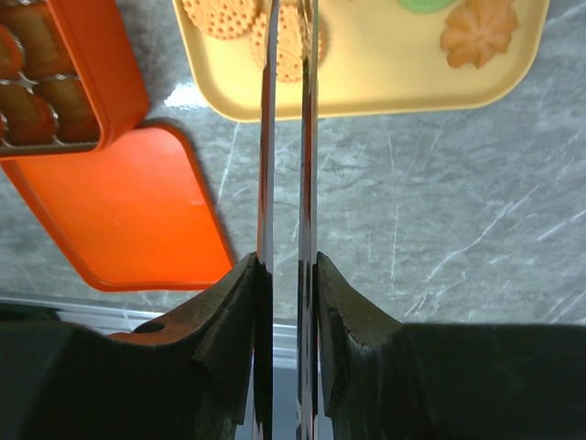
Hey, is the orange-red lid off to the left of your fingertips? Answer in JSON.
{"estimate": true}
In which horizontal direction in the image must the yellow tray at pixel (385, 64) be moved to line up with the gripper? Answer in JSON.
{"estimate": "left"}
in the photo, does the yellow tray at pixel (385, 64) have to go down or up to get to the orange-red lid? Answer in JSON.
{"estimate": "down"}
